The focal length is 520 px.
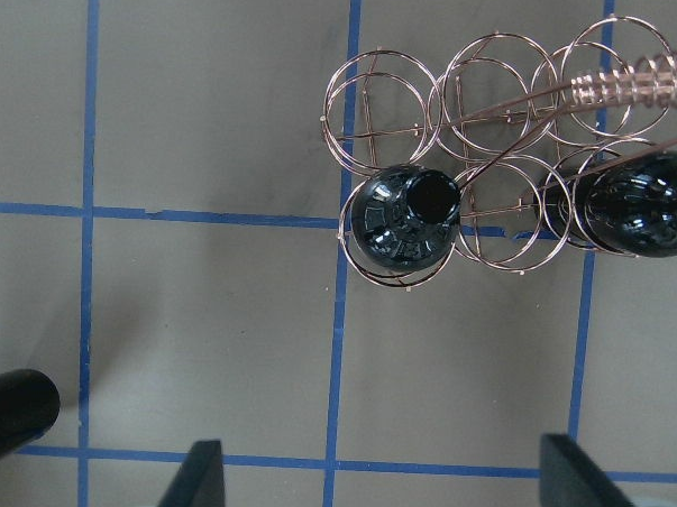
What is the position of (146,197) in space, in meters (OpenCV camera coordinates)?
(-0.182, -0.053, 0.493)

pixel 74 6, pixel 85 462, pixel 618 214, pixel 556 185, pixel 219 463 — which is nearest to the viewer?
pixel 219 463

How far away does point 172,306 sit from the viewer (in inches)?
19.73

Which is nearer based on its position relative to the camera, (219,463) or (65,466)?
(219,463)

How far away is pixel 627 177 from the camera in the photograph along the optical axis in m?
0.341

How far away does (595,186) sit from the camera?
36.8 centimetres

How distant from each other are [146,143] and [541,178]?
1.225 feet

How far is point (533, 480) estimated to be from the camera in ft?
1.687

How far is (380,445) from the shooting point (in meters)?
0.512

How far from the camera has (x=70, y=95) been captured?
1.593 ft

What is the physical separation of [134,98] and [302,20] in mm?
173

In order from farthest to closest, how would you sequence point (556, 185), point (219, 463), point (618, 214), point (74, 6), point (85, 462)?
point (85, 462)
point (74, 6)
point (556, 185)
point (618, 214)
point (219, 463)

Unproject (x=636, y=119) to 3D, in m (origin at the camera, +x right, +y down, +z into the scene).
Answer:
(0.283, -0.128, 0.490)

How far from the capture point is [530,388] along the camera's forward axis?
50.7 cm

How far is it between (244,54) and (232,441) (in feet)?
1.220

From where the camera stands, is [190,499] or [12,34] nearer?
[190,499]

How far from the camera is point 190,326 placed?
0.503 metres

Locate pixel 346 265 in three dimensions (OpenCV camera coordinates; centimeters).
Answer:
(0.8, 1.1, 49.8)

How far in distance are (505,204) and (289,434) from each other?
1.006 feet

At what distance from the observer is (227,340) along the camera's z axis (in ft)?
1.652

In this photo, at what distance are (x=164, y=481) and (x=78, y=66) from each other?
40.8 cm

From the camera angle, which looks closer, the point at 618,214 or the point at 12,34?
the point at 618,214

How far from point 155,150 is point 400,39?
0.251 m
